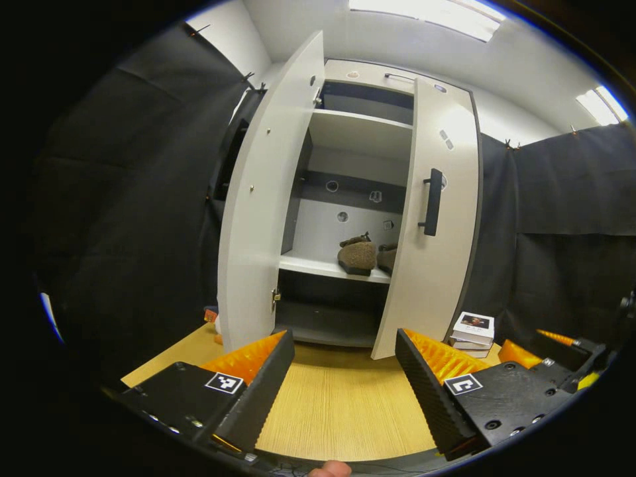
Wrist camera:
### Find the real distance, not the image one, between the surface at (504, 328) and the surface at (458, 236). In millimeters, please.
It's about 1221 millimeters.

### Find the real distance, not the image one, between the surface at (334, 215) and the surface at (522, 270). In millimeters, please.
It's about 1234 millimeters.

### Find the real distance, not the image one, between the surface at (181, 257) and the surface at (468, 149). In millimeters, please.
It's about 1140 millimeters.

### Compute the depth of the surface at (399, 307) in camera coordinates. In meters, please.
I'd estimate 0.402 meters.

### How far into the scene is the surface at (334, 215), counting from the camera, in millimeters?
Roughly 783 millimeters.

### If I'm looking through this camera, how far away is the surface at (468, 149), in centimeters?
Close to 40.5 centimeters.

